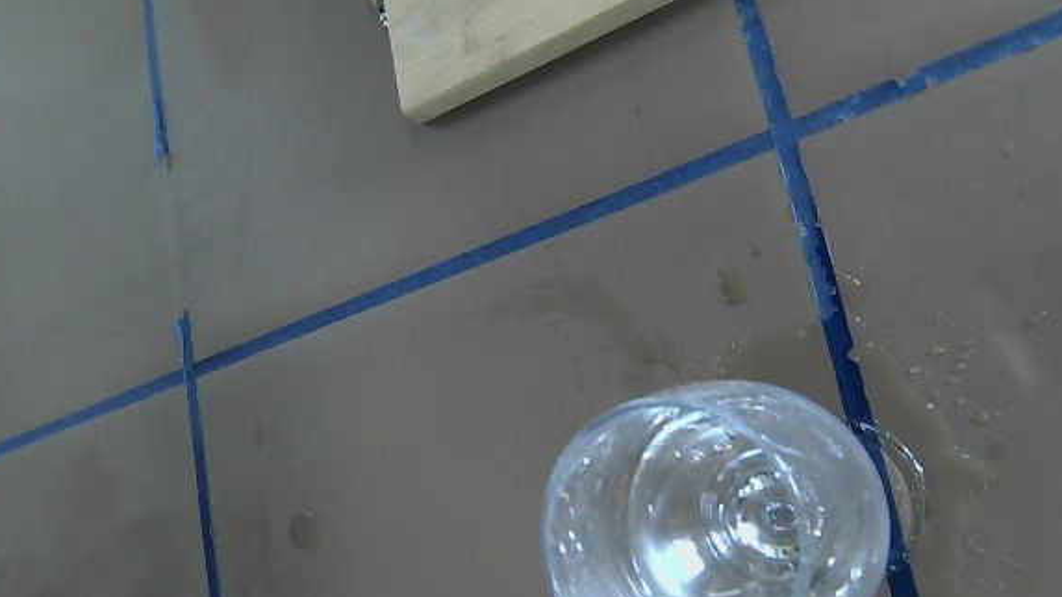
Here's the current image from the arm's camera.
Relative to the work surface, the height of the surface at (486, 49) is 17 mm.
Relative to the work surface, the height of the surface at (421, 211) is 0 mm.
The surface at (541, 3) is 17 mm above the work surface.
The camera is 375 mm above the work surface.
